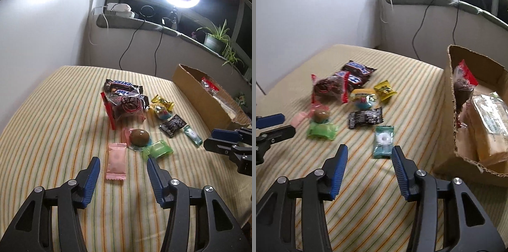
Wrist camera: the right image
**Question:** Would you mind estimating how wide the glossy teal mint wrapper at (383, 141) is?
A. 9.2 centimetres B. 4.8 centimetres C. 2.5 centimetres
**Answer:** C

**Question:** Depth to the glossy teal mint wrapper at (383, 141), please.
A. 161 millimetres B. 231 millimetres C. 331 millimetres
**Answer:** A

